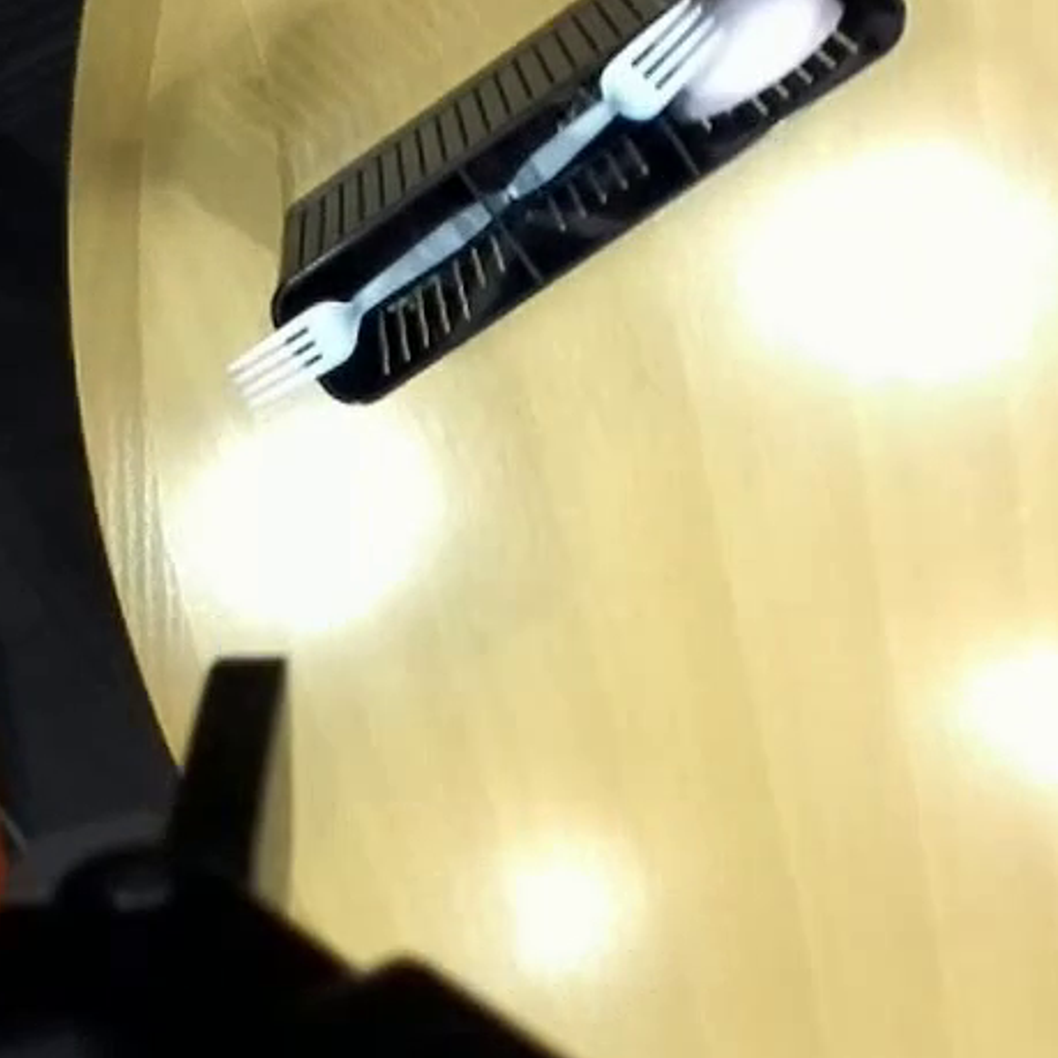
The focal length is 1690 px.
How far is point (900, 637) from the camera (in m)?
0.88
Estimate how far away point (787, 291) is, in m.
0.78
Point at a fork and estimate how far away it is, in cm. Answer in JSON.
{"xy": [646, 72], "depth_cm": 63.6}
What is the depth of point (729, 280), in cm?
77.8
